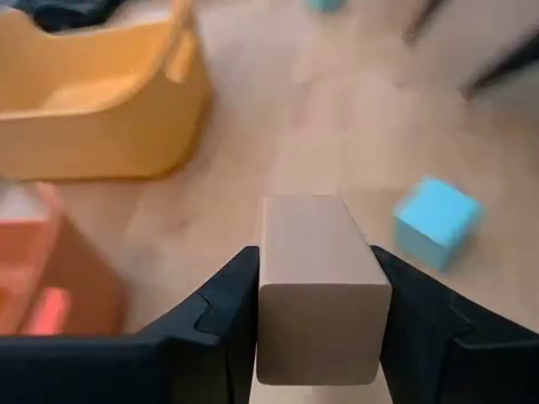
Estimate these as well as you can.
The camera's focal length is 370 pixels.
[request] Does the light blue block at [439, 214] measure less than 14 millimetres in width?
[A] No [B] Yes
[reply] A
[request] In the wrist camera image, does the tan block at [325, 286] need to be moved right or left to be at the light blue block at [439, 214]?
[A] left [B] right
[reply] B
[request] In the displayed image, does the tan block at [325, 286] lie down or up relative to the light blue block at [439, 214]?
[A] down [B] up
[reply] A
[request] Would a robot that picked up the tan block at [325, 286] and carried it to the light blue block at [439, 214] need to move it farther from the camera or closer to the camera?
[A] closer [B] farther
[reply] B
